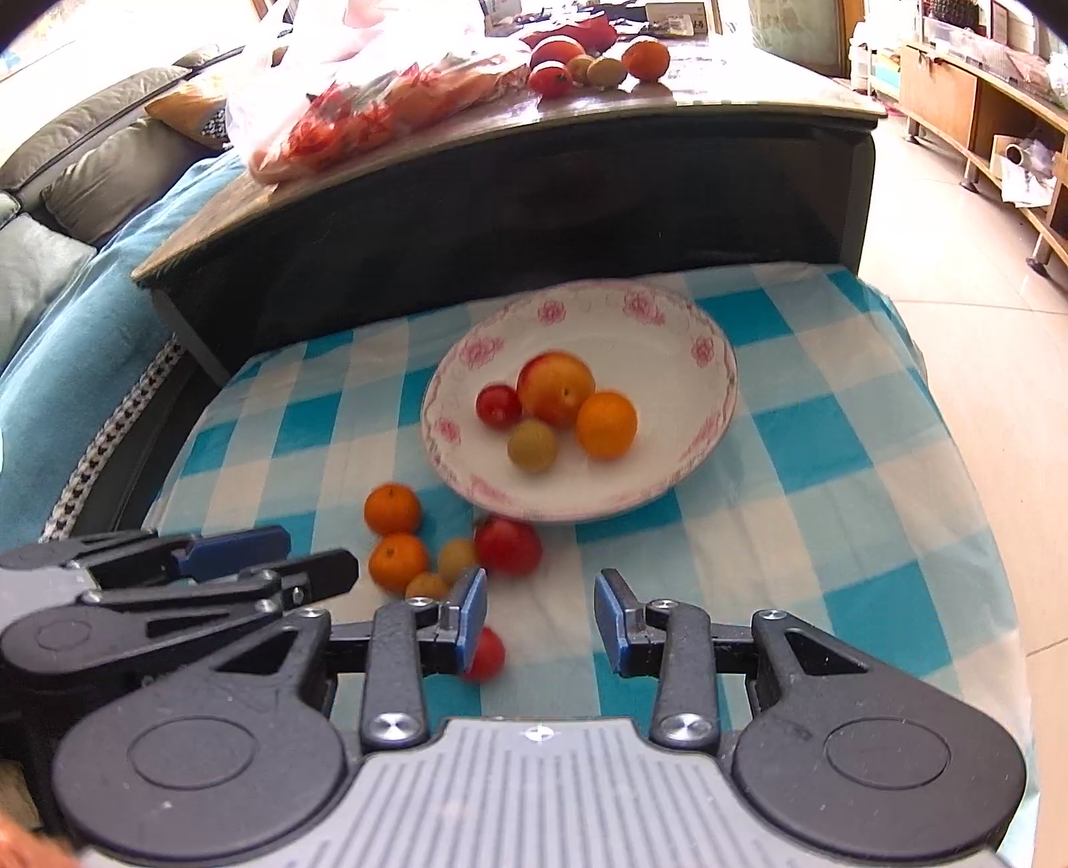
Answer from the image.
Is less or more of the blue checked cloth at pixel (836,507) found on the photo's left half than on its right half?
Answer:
Less.
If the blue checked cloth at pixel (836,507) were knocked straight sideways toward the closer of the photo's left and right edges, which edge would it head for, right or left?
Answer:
Right.
